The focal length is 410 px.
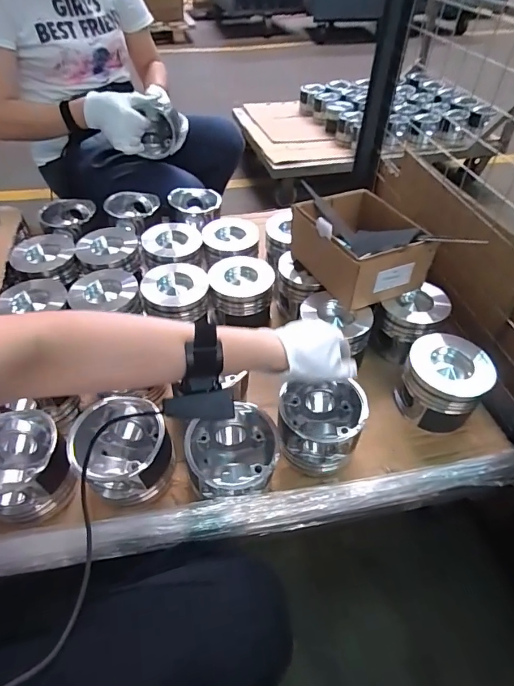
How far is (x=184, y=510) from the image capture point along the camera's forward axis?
1.614 feet

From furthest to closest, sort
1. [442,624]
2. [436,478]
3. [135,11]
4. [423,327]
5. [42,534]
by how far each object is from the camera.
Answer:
[135,11] → [442,624] → [423,327] → [436,478] → [42,534]

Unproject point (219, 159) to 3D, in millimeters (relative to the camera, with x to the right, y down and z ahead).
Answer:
(-99, -488, 1091)

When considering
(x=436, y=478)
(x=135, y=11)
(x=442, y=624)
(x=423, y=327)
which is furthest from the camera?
(x=135, y=11)

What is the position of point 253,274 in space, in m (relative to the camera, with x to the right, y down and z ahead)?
(-0.007, -0.125, 0.744)

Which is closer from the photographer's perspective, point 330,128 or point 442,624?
point 442,624

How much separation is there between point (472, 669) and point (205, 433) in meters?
0.596

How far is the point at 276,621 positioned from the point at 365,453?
11.01 inches

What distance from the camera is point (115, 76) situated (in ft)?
3.478

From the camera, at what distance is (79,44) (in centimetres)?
95.8

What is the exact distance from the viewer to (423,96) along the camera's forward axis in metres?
1.831

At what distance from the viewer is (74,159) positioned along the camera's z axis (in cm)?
107.2

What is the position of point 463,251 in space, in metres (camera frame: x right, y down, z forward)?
(0.340, -0.150, 0.676)

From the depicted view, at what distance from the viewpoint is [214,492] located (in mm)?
505

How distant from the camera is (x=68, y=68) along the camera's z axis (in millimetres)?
980

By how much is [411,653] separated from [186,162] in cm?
115.2

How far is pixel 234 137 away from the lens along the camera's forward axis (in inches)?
41.61

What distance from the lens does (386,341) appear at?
27.91 inches

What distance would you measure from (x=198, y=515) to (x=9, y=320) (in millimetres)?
307

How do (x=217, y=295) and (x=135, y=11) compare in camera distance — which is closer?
(x=217, y=295)

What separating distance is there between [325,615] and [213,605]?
0.477 meters

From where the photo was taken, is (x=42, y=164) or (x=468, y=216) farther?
(x=42, y=164)

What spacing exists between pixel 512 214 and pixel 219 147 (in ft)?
2.464
